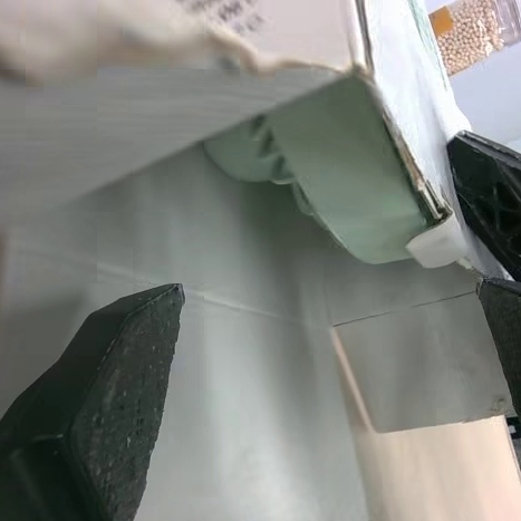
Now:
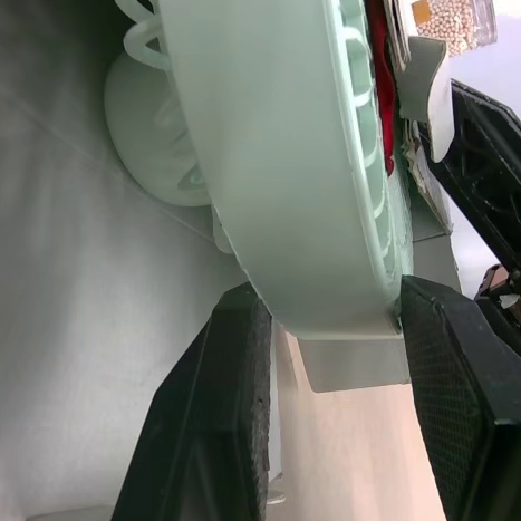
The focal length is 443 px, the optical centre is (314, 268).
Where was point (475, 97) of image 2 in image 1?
[508, 161]
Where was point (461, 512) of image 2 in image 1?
on the gripper
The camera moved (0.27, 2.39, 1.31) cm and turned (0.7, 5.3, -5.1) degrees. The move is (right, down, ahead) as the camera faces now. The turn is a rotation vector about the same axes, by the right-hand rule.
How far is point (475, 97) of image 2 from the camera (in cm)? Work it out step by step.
In image 1: (508, 161)
Lens distortion: small
With the camera's turn undone = (508, 161) rotated by (-0.7, -5.3, 5.1) degrees = (469, 186)
Shift in y = 186 - 97 = 89 px
Pixels from centre = 186 - 268 = -82 px
Depth = (focal length * move down - pixels from centre * move ahead) / shift = (443 * 2.39 - (-82) * 1.31) / 89 = (1058.77 - (-107.42)) / 89 = 1166.19 / 89 = 13.1 cm
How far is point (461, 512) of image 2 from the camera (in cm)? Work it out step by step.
In image 1: it moves with the camera, so can't triangulate
Estimated depth: about 6.6 cm
